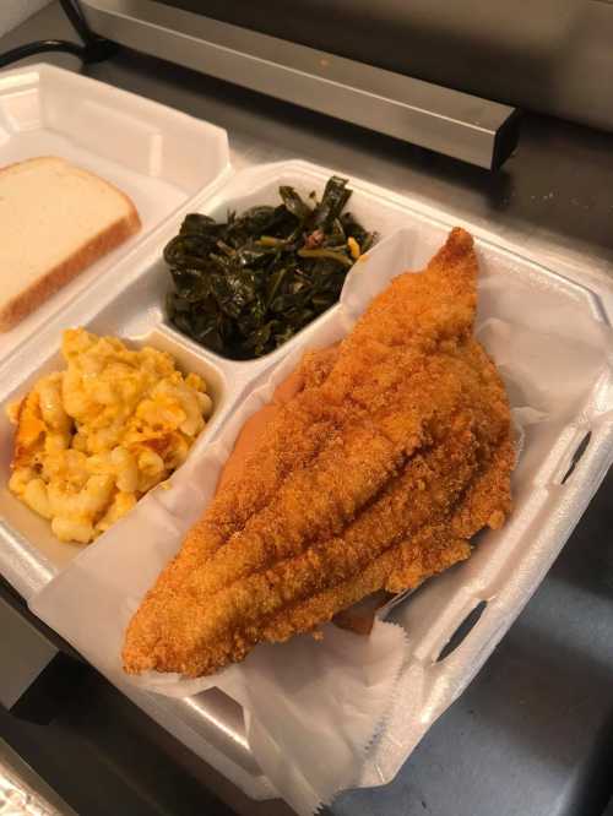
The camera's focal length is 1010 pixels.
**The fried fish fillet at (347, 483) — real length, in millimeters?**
203 mm

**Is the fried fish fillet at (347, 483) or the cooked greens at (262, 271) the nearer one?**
the fried fish fillet

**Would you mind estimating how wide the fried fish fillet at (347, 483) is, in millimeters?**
91 mm

